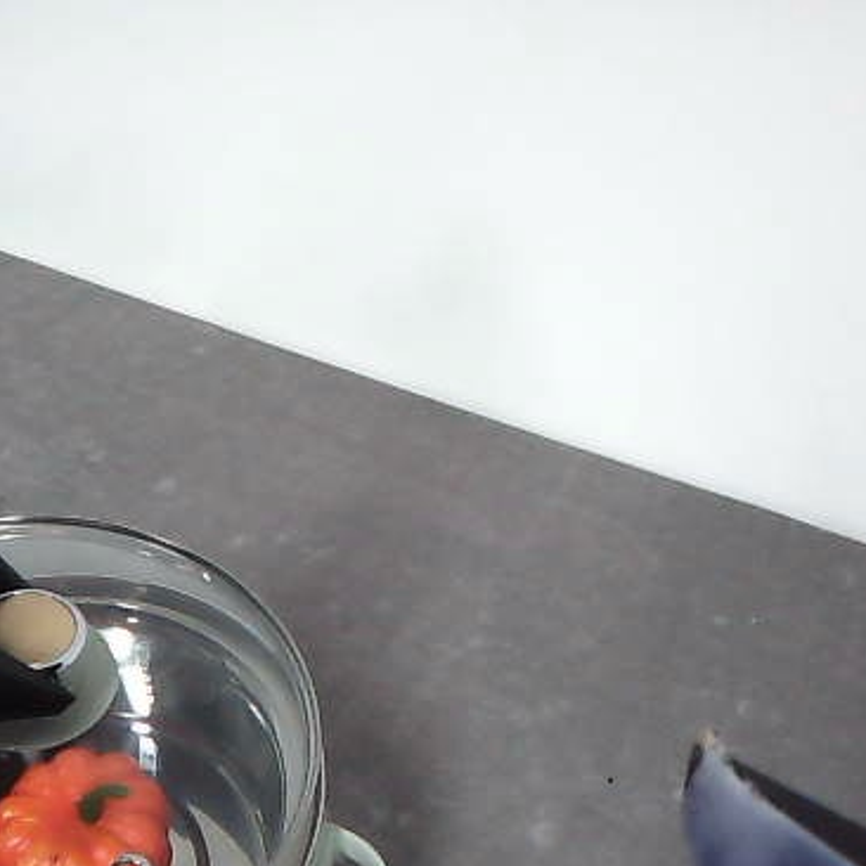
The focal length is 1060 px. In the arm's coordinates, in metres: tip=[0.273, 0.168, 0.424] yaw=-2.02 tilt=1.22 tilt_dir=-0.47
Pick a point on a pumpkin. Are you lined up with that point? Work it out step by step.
Pumpkin: at (79, 836)
Spot straight below the gripper: below the image
Error right in the image ≈ -0.077 m
Error up in the image ≈ 0.178 m
Image right, in the arm's axes = (cos(yaw), sin(yaw)) = (cos(-2.02), sin(-2.02)) = (-0.434, -0.901)
Image up, in the arm's axes = (-sin(yaw), cos(yaw)) = (0.901, -0.434)
Move = error right · image right + error up · image up = -0.077 · (-0.434, -0.901) + 0.178 · (0.901, -0.434) = (0.194, -0.008) m
New position = tip + move = (0.273, 0.168) + (0.194, -0.008) = (0.467, 0.160) m
Distance to move = √(0.194² + (-0.008)²) = 0.194 m
Lined up (within 0.02 m)? 0.194 ≥ 0.02, so no
